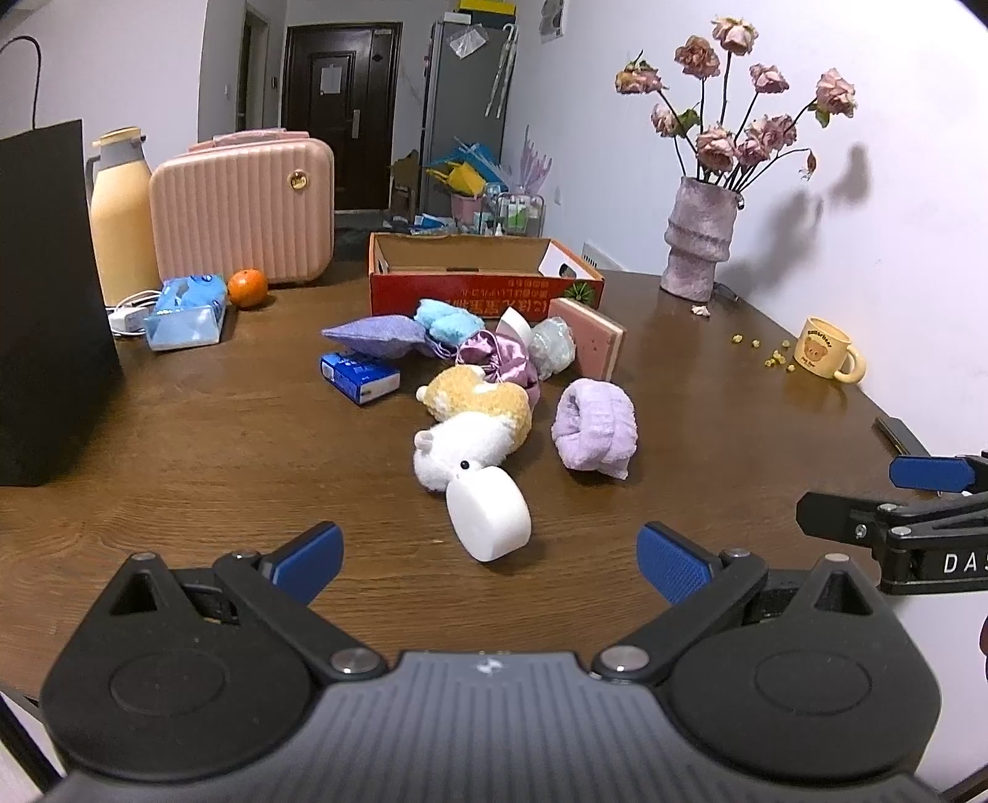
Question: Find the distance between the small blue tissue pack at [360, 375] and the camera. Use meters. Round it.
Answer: Estimated at 0.44 meters.

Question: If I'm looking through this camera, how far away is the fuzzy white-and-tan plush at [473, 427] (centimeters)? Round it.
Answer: I'd estimate 36 centimeters.

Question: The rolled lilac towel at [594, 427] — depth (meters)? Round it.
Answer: Estimated at 0.37 meters.

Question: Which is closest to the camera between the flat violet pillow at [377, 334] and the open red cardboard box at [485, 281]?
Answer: The flat violet pillow sits closer.

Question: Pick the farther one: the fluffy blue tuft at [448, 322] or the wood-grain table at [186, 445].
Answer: The fluffy blue tuft lies farther out.

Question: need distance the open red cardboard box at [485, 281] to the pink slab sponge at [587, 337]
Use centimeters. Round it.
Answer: ~17 centimeters

